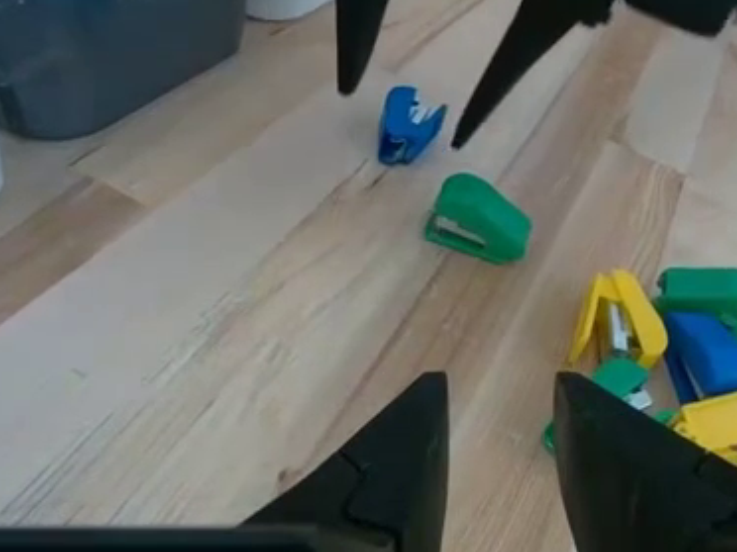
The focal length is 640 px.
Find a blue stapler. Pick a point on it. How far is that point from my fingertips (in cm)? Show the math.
Where the fingertips would meet: at (505, 399), depth ≈ 11.0 cm
Blue stapler: at (413, 121), depth ≈ 27.5 cm
Forward = object depth - fingertip depth = 27.5 - 11.0 = 16.5 cm
Right of the fingertips ≈ -2.4 cm
Down from the fingertips ≈ -9.0 cm
Total distance = √(forward² + right² + down²) = √(16.5² + (-2.4)² + (-9.0)²) = 18.9 cm
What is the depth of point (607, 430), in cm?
8.2
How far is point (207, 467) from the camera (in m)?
0.17
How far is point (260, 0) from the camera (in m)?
0.32
